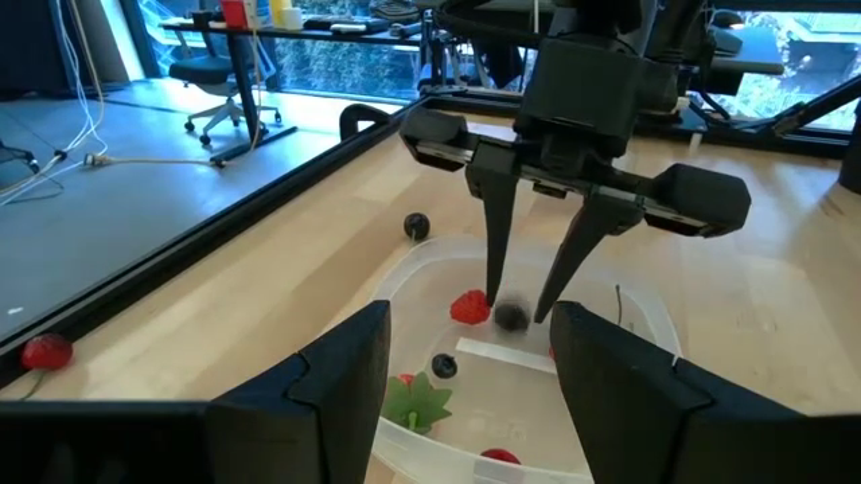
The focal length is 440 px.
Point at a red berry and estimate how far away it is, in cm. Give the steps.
Pixel: (46, 355)
Edge pixels: (47, 334), (47, 369)
Apparent size = 369 − 334 = 35 px
Physical size ≈ 2.1 cm
Distance from the camera = focal length × physical size / apparent size = 440 × 2.1 / 35 = 26.4 cm
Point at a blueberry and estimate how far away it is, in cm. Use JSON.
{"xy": [444, 365], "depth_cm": 26.3}
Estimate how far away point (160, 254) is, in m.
0.347
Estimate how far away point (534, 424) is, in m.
0.236
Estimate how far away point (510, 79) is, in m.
2.524
